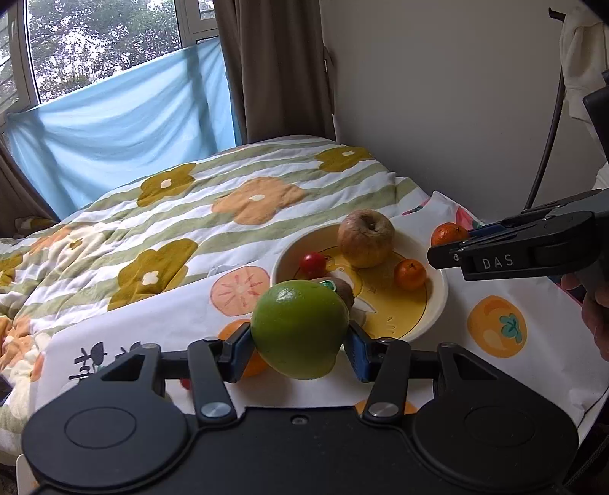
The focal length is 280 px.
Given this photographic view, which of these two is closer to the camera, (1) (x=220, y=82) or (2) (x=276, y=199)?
(2) (x=276, y=199)

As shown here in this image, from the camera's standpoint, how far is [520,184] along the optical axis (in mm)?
620

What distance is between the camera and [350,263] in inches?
13.42

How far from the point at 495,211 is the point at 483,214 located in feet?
0.17

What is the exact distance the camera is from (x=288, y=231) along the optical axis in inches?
29.46

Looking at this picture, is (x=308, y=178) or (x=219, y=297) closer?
(x=219, y=297)

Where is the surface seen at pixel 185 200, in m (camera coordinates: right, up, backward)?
(-0.411, 0.229, -0.942)

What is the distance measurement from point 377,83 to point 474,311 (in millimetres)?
1080

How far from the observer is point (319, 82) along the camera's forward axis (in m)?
1.25

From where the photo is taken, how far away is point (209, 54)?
1128 mm

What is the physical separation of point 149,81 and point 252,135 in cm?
65.5

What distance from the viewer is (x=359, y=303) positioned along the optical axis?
1.033 feet

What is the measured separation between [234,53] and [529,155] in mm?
1323

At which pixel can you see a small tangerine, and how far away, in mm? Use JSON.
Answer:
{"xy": [410, 274], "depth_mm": 302}

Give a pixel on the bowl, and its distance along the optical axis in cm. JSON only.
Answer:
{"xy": [438, 305], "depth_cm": 26.8}

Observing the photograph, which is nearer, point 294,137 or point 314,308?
point 314,308

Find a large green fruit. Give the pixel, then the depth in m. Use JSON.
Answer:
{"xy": [300, 329], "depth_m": 0.122}

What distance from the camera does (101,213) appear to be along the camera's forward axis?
96.3 centimetres

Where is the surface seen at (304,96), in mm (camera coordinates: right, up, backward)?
(24, 893, -1324)

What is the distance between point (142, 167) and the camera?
132.2cm
